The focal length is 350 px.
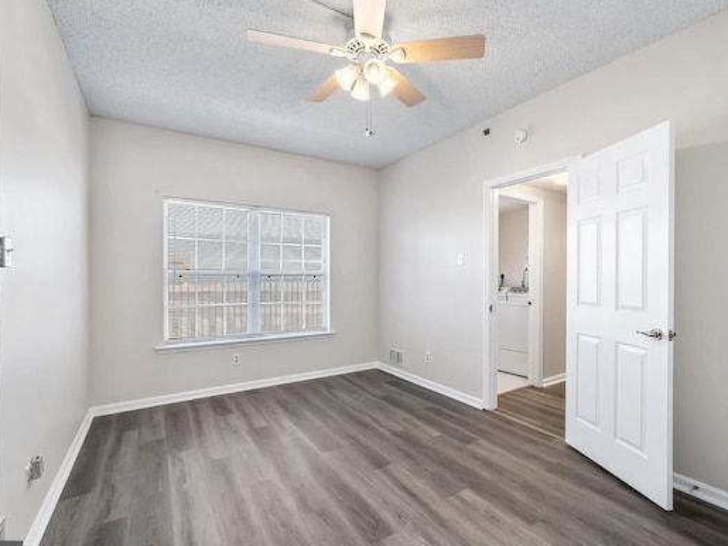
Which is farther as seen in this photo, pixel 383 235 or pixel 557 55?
pixel 383 235

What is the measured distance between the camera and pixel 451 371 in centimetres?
377

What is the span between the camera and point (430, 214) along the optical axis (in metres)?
4.09

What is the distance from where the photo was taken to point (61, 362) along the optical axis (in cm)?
230

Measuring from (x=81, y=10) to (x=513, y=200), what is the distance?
13.3ft

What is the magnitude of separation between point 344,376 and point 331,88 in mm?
3406

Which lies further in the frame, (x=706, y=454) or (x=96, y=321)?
(x=96, y=321)

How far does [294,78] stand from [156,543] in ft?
9.83

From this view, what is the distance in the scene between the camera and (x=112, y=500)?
210cm

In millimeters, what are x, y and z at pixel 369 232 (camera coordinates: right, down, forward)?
(96, -578, 4973)

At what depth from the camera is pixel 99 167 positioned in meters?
3.42

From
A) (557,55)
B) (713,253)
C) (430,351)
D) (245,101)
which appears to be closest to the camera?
(713,253)

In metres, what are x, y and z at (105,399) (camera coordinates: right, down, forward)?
(-2.45, 1.20, 3.42)

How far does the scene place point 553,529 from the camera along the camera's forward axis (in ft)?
5.81

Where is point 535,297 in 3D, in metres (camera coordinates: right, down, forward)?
(2.11, 0.30, 4.20)

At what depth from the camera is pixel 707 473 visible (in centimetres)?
196

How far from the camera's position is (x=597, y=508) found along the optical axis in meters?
1.91

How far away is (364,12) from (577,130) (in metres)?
1.92

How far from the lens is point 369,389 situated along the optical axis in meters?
4.02

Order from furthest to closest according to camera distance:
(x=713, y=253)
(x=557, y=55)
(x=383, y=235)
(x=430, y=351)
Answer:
1. (x=383, y=235)
2. (x=430, y=351)
3. (x=557, y=55)
4. (x=713, y=253)

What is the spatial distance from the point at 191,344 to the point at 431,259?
2809 mm

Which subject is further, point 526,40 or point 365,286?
point 365,286

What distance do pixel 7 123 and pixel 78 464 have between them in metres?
2.25
